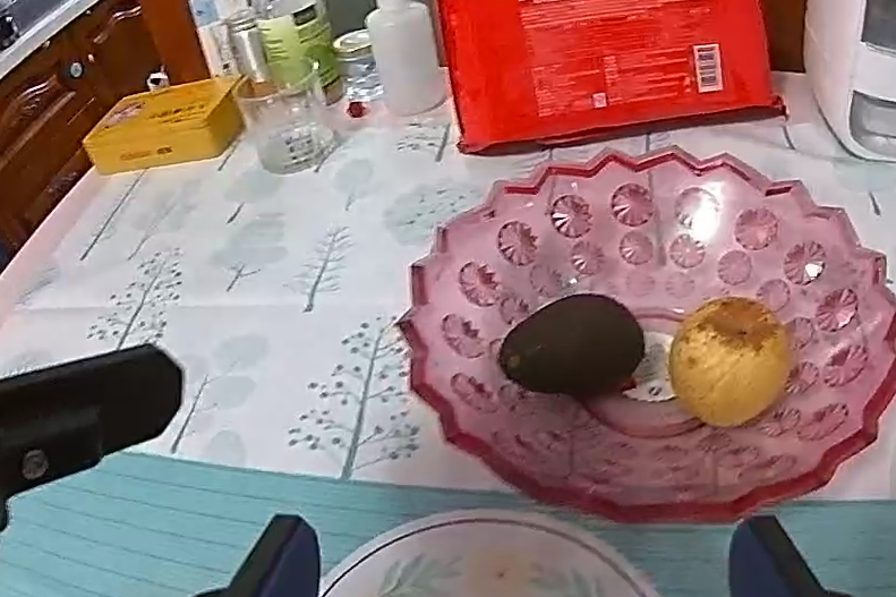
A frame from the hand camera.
Q1. Seen from the camera, in which direction would pushing the avocado at (573, 343) sideways never bring it nearer to the yellow pear at (728, 360): left or right?
A) right B) left
A1. B) left

Q2. If you scanned the image starting at its right edge, which would you reach last, the avocado at (573, 343) or the yellow pear at (728, 360)?
A) the avocado B) the yellow pear
A2. A) the avocado

Q3. To find the yellow tin at (165, 125) in a copy of this photo rotated 180 degrees, should you look on the left or right?
A) left B) right
A3. B) right

